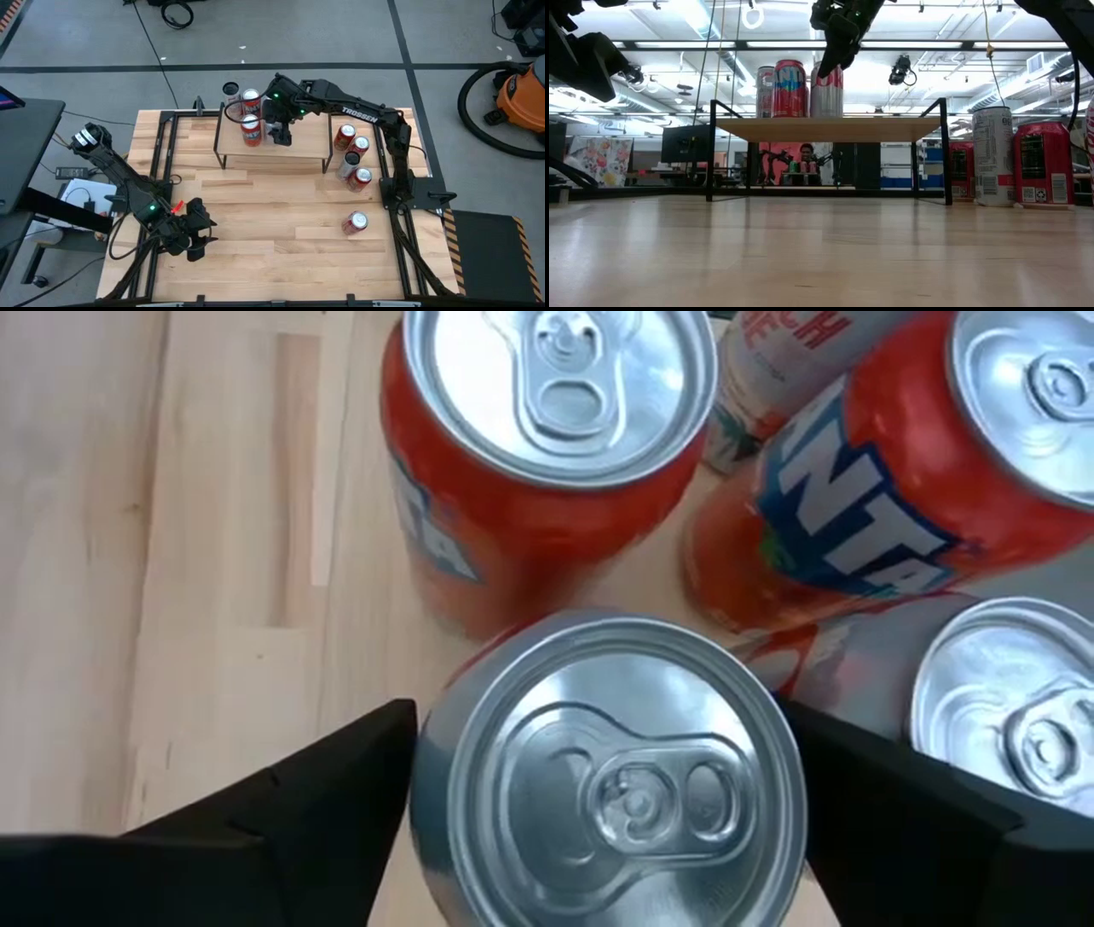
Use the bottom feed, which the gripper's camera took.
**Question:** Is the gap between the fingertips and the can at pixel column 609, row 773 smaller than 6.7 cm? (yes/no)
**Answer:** Yes.

